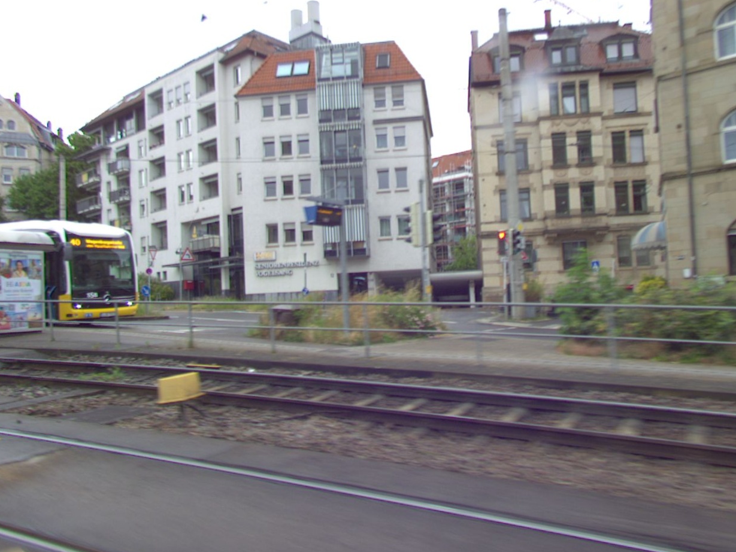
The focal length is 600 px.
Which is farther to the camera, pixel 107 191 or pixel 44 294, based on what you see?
pixel 107 191

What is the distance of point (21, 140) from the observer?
73040 mm

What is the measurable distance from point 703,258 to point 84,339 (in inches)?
731

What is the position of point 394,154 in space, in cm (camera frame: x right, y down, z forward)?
(185, -809, 4073)

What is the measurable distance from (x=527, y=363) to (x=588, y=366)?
3.19 feet

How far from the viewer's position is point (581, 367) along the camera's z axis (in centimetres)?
926

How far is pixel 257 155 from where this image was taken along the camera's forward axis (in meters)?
42.3

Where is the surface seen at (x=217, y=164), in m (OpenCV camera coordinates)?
(-11.79, -8.51, 47.48)

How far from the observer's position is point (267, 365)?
1022 cm

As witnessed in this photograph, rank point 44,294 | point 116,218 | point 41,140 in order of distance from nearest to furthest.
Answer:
point 44,294, point 116,218, point 41,140

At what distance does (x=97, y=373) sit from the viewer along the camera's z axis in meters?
10.8

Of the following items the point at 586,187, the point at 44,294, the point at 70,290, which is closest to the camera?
the point at 44,294

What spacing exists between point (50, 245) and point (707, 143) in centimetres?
2014

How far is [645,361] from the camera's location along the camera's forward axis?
1015cm

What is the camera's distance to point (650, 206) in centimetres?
3799

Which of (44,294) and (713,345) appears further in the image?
(44,294)

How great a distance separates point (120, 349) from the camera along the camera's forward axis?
1214 cm

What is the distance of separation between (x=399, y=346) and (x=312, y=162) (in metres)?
30.5

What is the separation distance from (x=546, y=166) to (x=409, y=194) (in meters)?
9.12

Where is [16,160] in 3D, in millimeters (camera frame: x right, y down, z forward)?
(-41728, -13292, 72387)

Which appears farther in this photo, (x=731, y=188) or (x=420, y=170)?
(x=420, y=170)

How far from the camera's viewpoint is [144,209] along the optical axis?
56.1 m

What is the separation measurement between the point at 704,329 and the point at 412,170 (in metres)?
31.9
